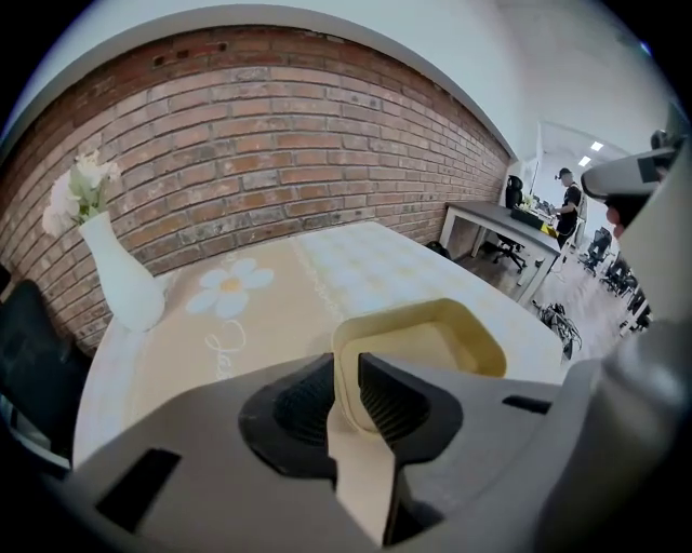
the spot at (201, 218) z-depth	40 cm.
viewer distance to the spot at (298, 307)	24 cm.
distance from camera to the spot at (226, 238)	48 cm.
the spot at (298, 307)–the spot at (354, 366) distance	12 cm.
the spot at (322, 227) minus the spot at (210, 267) depth	33 cm.
the spot at (470, 229) range from camera	155 cm.
spatial distance the spot at (470, 229) to the spot at (210, 267)	217 cm.
distance camera to the spot at (354, 366)	16 cm.
